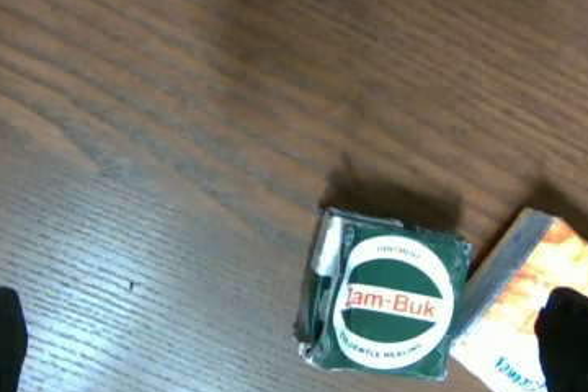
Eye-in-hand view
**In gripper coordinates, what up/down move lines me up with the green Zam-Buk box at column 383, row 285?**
down: 7.7 centimeters

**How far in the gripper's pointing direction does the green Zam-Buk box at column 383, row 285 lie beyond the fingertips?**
9.5 centimeters

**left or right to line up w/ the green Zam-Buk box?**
right

